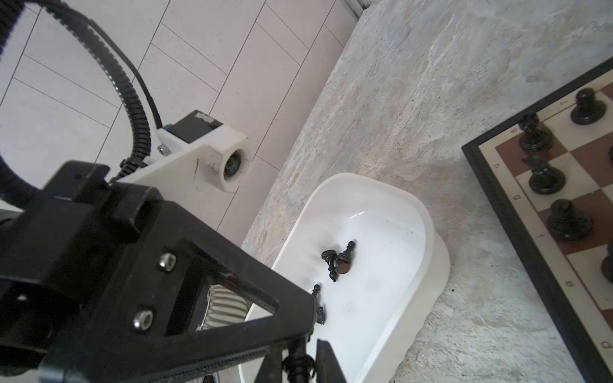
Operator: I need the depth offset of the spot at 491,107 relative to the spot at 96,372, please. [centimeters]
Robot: 18.6 cm
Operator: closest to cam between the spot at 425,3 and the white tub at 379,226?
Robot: the white tub at 379,226
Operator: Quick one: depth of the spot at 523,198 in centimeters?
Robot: 18.7 cm
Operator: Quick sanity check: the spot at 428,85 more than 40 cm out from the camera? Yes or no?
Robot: no
